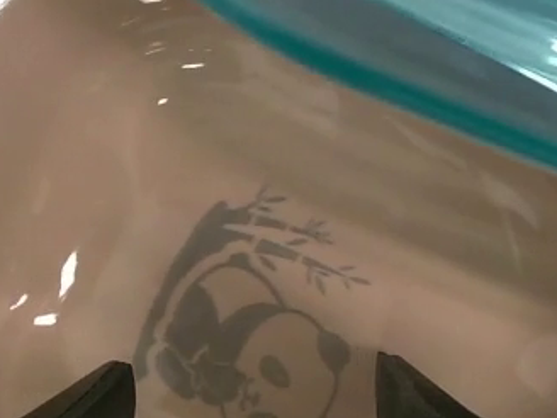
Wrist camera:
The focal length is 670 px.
What's the z-distance of the point at [442, 79] from the camera?
a: 3.3 inches b: 5.6 inches
Answer: b
Guess how far the point at [119, 112] is from the lens.
a: 12.6 inches b: 6.4 inches
Answer: b
Need depth of the point at [428, 327] from the camera.
a: 5.8 inches b: 3.3 inches
Answer: a
Tell me the distance from the viewpoint to the point at [306, 31].
a: 1.1 inches b: 5.9 inches c: 3.4 inches d: 1.9 inches
Answer: b
Report the point-to-point distance between the point at [442, 79] and the point at [428, 327].
a: 3.2 inches b: 2.1 inches c: 4.9 inches d: 7.5 inches
Answer: b
how far is the point at [269, 90] from the point at [306, 31] in real life
I need it in inches.
Answer: 0.6 inches
